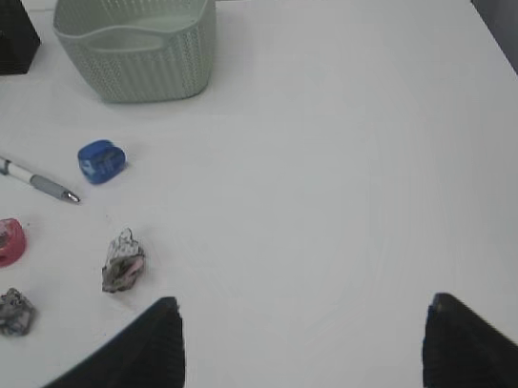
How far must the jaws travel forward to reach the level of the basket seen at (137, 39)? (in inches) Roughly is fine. 15 inches
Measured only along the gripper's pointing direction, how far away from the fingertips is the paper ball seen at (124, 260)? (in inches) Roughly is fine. 9 inches
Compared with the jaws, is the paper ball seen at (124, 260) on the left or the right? left
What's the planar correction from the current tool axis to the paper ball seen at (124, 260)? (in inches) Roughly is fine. left 5 inches, down 4 inches
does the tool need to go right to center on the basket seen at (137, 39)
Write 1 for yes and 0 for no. 0
